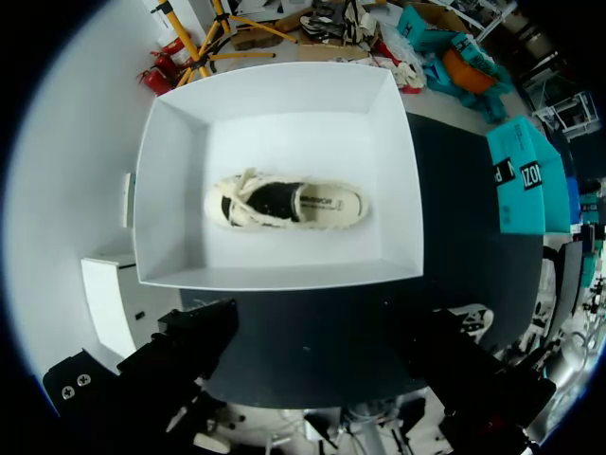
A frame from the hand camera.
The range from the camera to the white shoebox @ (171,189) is 292 millimetres.
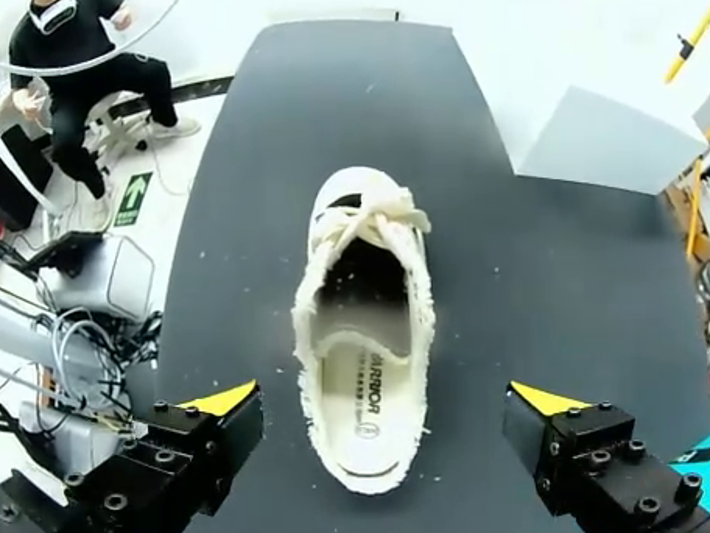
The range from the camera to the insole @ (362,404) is 218 millimetres.
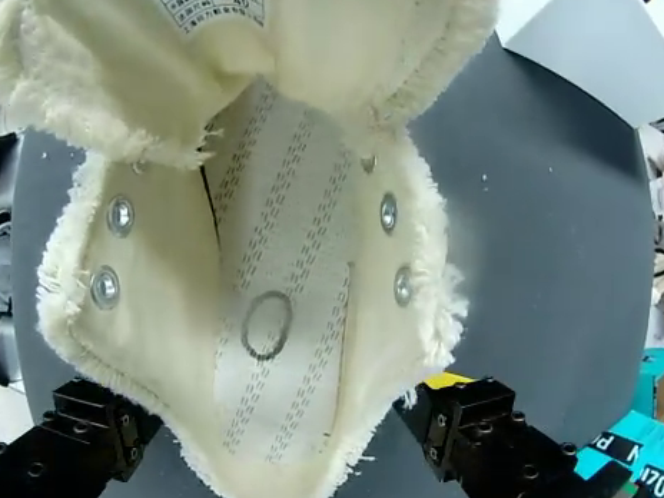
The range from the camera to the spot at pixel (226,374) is 130 millimetres.
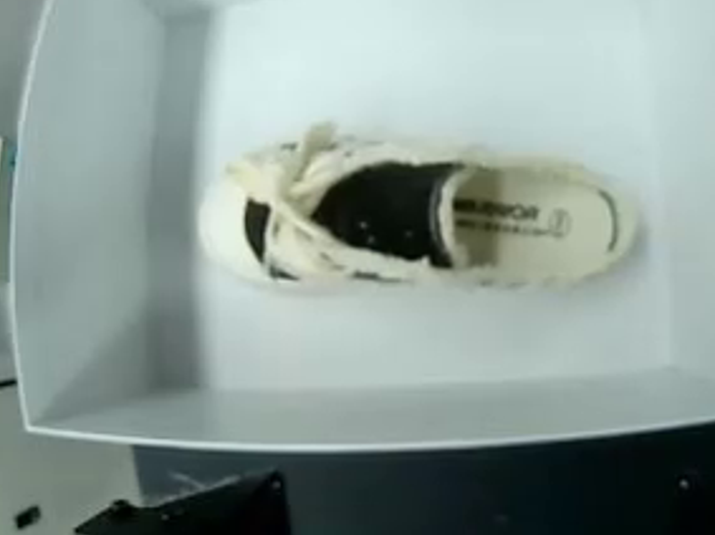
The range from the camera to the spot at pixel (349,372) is 352 millimetres.
